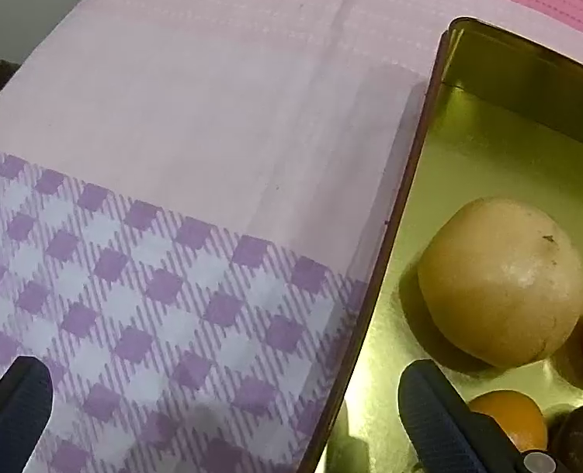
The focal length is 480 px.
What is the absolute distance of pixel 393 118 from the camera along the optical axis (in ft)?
0.75

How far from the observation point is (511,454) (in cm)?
7.8

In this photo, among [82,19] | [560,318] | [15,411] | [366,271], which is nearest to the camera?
[15,411]

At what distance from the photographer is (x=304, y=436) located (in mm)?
163

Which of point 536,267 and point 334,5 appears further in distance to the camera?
point 334,5

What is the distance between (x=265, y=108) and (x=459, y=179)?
0.10 m

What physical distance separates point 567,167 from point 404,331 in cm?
13.4

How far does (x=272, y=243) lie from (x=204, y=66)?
0.354ft

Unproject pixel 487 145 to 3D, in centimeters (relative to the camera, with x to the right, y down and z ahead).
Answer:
(10.0, -4.5, 22.5)

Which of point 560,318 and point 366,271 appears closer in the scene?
point 560,318

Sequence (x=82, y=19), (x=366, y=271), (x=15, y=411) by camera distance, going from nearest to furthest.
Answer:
1. (x=15, y=411)
2. (x=366, y=271)
3. (x=82, y=19)

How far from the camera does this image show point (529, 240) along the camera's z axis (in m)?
0.15

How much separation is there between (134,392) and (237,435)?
41mm

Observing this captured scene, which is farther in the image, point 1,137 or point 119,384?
point 1,137

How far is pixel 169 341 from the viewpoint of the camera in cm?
17.4

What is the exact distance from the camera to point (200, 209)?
199 mm

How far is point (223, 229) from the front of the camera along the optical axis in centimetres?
19.6

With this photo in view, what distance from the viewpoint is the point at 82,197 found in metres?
0.20

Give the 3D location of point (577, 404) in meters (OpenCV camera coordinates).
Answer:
(0.127, 0.072, 0.172)

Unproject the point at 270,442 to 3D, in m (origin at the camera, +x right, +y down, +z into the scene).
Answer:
(-0.006, 0.074, 0.161)

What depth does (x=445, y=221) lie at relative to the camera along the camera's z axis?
20.5cm

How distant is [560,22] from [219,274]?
0.995 ft

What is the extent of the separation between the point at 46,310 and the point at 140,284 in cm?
4.2
